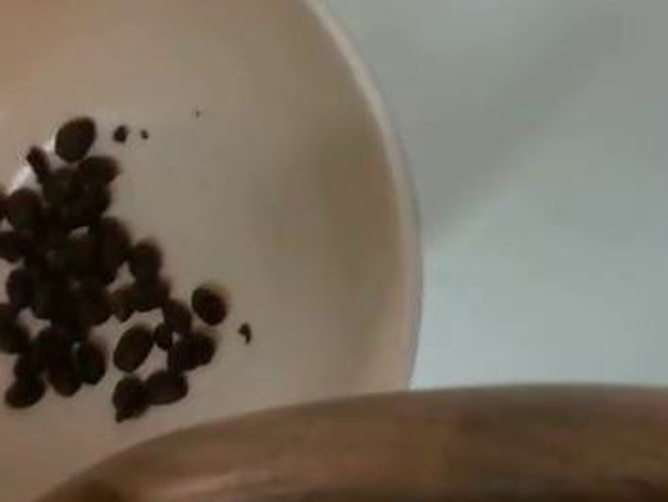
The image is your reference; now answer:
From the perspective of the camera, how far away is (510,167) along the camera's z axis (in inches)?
13.77

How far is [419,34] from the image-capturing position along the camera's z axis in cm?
35.1

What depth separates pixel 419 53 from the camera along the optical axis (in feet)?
1.153

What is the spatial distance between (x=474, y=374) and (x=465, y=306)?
0.070 feet

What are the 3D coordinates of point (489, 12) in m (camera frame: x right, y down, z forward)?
(0.047, -0.072, 0.350)

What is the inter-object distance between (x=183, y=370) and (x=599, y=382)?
0.128 m

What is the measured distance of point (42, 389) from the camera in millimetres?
301

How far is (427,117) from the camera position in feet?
1.152

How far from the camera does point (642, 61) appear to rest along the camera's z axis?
1.138 ft

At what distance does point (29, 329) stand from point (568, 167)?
0.534ft

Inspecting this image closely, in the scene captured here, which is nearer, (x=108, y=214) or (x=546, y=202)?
(x=108, y=214)

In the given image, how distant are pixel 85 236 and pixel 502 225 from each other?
4.88 inches

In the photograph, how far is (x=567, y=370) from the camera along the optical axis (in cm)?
34.8

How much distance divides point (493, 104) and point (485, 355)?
7.7 cm

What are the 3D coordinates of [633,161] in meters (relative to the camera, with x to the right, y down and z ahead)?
(0.091, -0.027, 0.347)

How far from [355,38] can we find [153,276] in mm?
100

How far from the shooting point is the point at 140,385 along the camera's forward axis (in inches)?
11.90

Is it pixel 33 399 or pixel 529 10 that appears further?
pixel 529 10

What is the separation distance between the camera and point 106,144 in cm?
30.5

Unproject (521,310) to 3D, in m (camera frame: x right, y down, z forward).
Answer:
(0.058, 0.018, 0.349)

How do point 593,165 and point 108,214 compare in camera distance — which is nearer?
point 108,214
